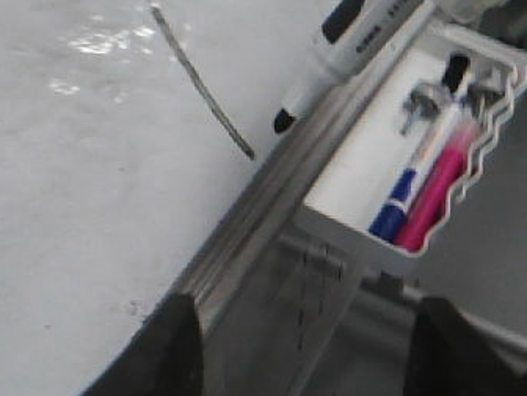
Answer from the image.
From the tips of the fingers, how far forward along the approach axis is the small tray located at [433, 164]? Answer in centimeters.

approximately 36.3 centimeters

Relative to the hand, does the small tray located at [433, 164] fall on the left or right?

right

